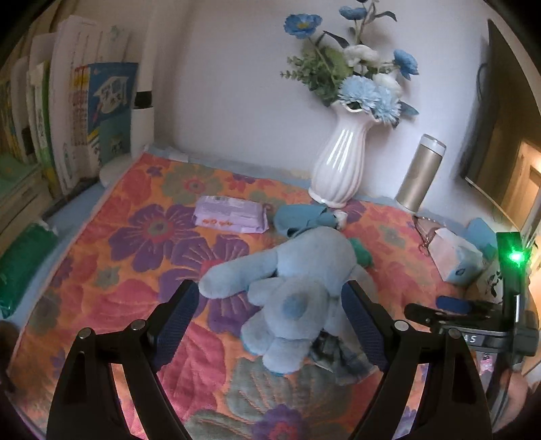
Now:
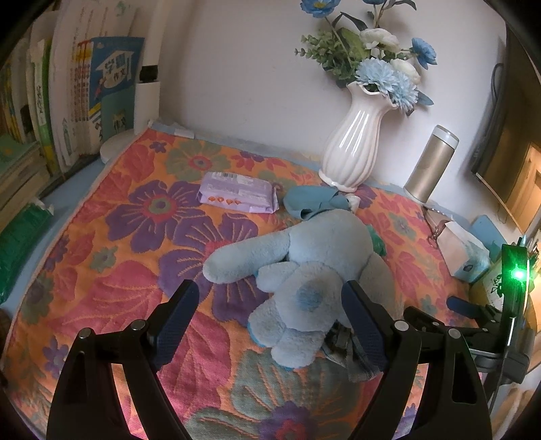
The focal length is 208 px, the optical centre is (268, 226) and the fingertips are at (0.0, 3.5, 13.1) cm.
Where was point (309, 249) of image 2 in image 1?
[296, 264]
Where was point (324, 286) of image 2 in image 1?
[308, 298]
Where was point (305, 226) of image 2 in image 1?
[291, 244]
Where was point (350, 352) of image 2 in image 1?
[338, 358]
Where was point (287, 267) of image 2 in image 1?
[275, 282]
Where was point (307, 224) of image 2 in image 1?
[293, 242]
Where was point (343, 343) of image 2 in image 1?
[329, 350]
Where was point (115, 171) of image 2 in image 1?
[115, 195]
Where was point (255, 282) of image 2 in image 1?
[246, 296]
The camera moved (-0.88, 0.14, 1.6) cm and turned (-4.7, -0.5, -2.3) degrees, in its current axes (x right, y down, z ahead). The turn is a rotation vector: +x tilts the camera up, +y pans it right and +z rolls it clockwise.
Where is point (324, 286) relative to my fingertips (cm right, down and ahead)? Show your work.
In image 1: (308, 298)
Lens distortion: small
Without the rotation = (308, 298) rotated by (4.7, 0.5, 2.3) degrees = (306, 281)
Parallax in x = 306 − 324 = -18 px
Pixels from centre = 306 − 268 = 38 px
Depth = (focal length × move right − pixels from centre × move ahead) ÷ parallax = (208 × (-0.88) − 38 × 1.6) ÷ (-18) = (-183.04 − 60.8) ÷ (-18) = -243.84 ÷ (-18) = 13.5 cm
Right of the camera ≈ 3.9 cm
Down from the camera ≈ 4.2 cm
From the fingertips = (right, down, depth) − fingertips = (3.9, 4.2, 13.5) − (0.0, 3.5, 13.1) = (3.9, 0.7, 0.4) cm
Would closing now pinch that exact spot? maybe
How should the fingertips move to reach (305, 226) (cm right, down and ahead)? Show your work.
In image 1: (291, 244)
Lens distortion: small
Without the rotation = (291, 244) rotated by (4.7, 0.5, 2.3) degrees = (292, 228)
Parallax in x = 292 − 305 = -13 px
Pixels from centre = 292 − 268 = 24 px
Depth = (focal length × move right − pixels from centre × move ahead) ÷ parallax = (208 × (-0.88) − 24 × 1.6) ÷ (-13) = (-183.04 − 38.4) ÷ (-13) = -221.44 ÷ (-13) = 17.0 cm
Right of the camera = (x − centre x) × depth ÷ focal length = (305 − 268) × 17.0 ÷ 208 = 3.0 cm
Down from the camera = (y − centre y) × depth ÷ focal length = (226 − 226) × 17.0 ÷ 208 = 0.0 cm
From the fingertips = (right, down, depth) − fingertips = (3.0, 0.0, 17.0) − (0.0, 3.5, 13.1) = (3.0, -3.5, 3.9) cm
Would closing now pinch that exact spot? no
